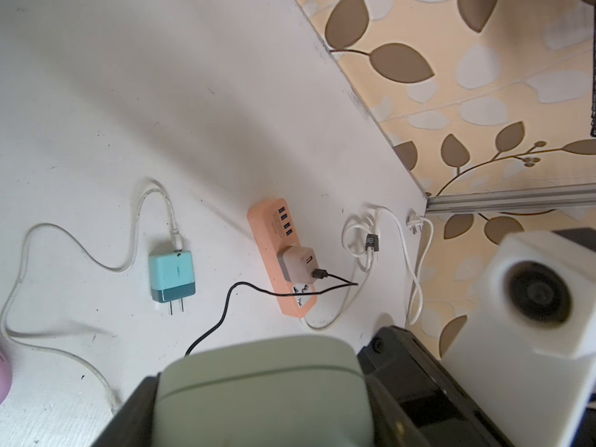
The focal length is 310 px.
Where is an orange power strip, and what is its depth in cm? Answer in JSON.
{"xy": [269, 218], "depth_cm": 39.3}
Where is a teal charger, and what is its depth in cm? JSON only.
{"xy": [172, 275], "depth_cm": 30.8}
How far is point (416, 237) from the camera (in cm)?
73.8
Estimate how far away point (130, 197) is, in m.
0.309
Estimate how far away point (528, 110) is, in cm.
53.0
